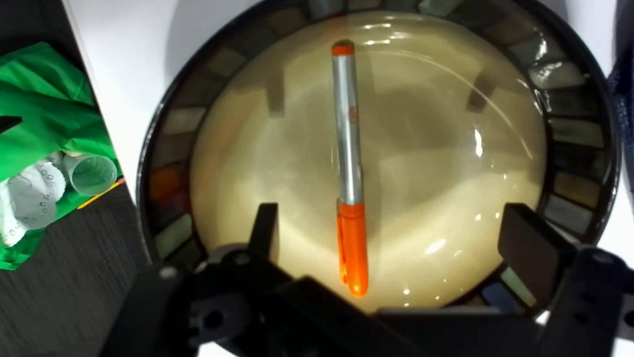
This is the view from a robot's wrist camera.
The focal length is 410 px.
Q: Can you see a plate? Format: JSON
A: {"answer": true}
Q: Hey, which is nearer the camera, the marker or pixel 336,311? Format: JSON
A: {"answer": "pixel 336,311"}
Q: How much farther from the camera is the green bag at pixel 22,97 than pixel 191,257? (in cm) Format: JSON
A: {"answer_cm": 53.2}
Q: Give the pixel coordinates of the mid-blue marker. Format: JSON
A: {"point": null}
